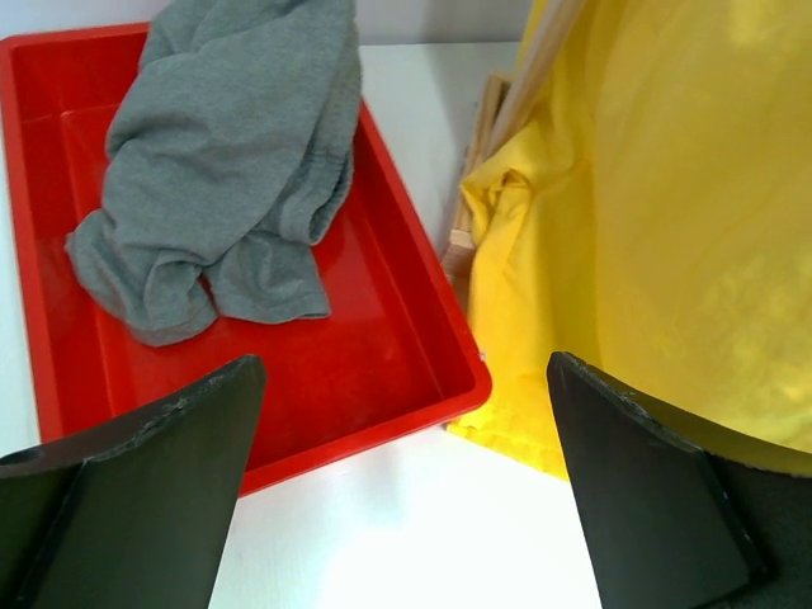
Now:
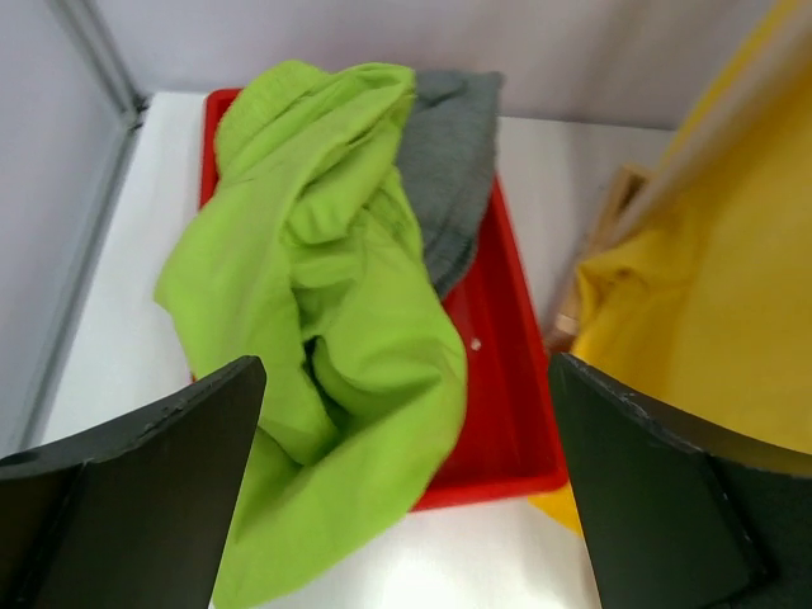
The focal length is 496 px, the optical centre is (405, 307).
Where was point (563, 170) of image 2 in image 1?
[434, 90]
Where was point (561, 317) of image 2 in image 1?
[453, 232]
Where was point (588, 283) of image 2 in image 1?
[475, 197]
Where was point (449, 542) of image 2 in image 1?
[374, 487]
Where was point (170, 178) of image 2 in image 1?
out of view
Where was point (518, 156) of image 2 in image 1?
[385, 80]
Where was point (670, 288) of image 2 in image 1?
[555, 180]
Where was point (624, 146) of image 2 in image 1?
[491, 62]
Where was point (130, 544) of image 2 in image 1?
on the gripper
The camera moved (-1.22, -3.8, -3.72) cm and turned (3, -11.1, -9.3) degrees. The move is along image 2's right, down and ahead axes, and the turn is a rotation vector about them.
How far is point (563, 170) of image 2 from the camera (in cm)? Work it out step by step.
In image 1: (434, 90)
Lens distortion: small
Corrected for the turn = (434, 90) rotated by (-3, 11.1, 9.3) degrees = (564, 128)
Disparity in y = 128 - 170 = -42 px
Pixels from centre = 128 - 307 = -179 px
Depth = (focal length * move down - pixels from centre * move ahead) / disparity = (496 * (-3.8) - (-179) * (-3.72)) / (-42) = (-1884.8 - 665.88) / (-42) = -2550.68 / (-42) = 60.7 cm
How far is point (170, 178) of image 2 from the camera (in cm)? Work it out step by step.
In image 1: out of view, so can't triangulate
Estimated depth ≈ 56.9 cm
